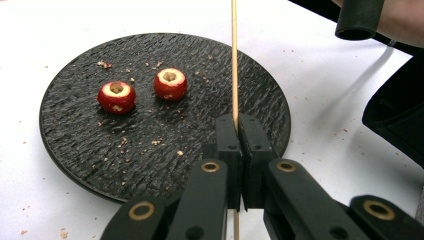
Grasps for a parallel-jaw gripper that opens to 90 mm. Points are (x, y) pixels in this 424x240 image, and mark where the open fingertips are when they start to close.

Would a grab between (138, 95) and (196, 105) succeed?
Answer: No

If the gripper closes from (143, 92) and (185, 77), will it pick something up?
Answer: Yes

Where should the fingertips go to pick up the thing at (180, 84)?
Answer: [[141, 83], [197, 93]]

